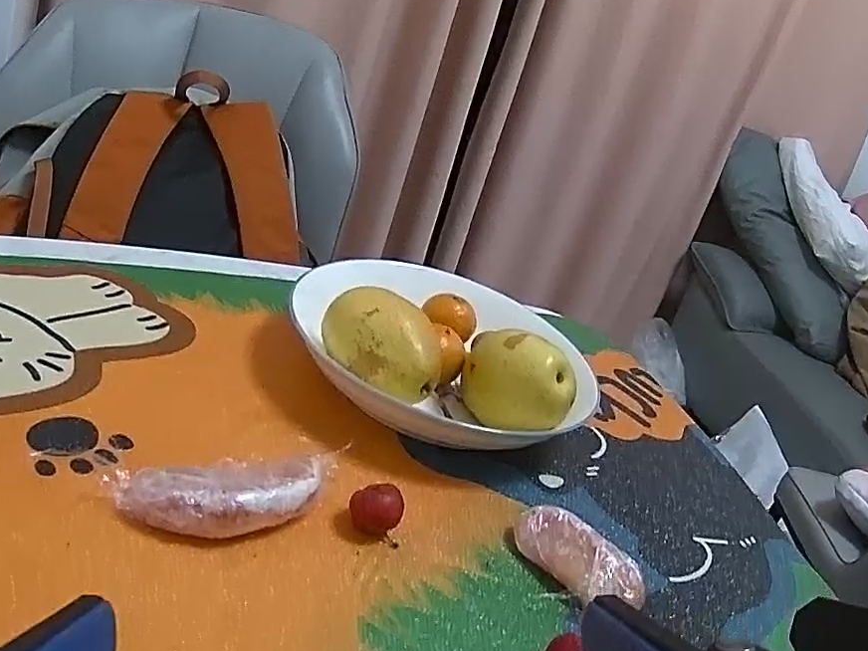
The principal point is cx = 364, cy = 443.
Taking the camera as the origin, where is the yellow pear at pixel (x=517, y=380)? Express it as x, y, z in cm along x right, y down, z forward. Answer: (9.3, -2.6, 40.2)
